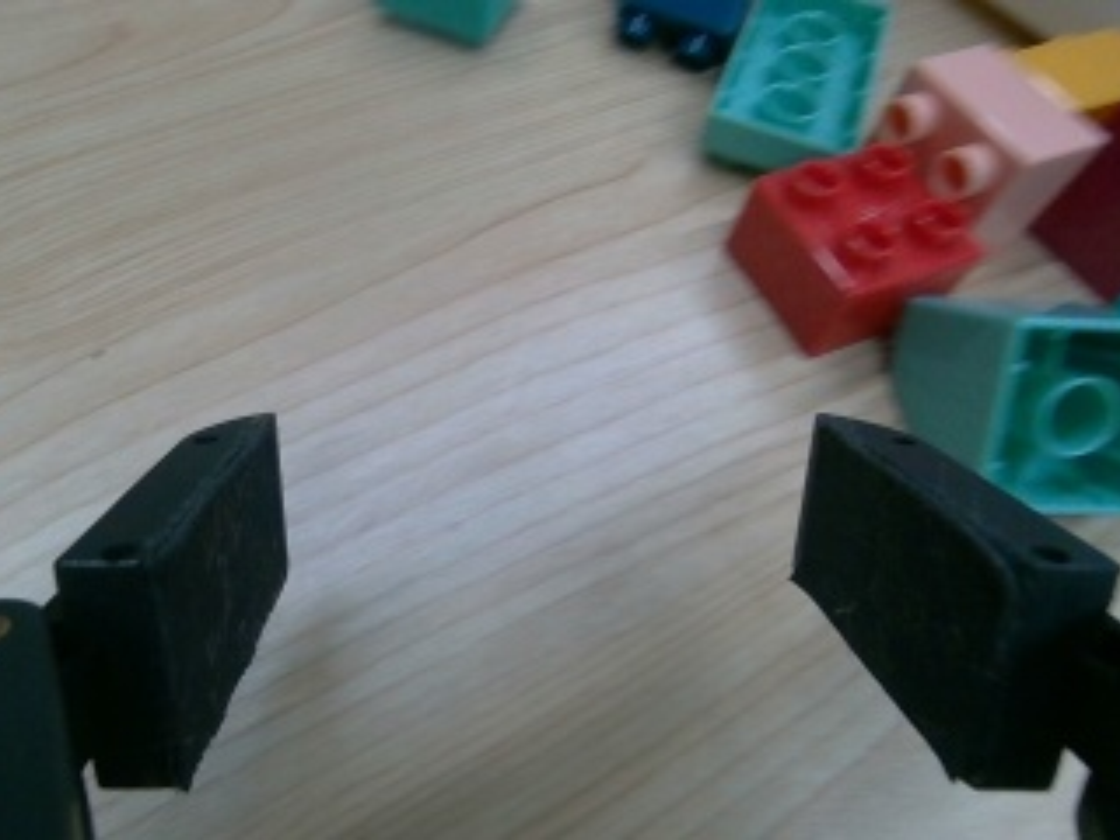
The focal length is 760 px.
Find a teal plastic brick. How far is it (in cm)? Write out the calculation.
Location: (785, 117)
Edge pixels: (729, 66), (869, 97)
Span in the image = sqrt((869 - 729)^2 + (97 - 66)^2) = 143 px
Physical span: about 3.2 cm
Distance = focal length * physical span / span in the image = 760 * 3.2 / 143 = 17.0 cm
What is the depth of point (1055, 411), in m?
0.124
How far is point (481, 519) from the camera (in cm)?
12.6
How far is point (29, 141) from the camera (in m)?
0.164
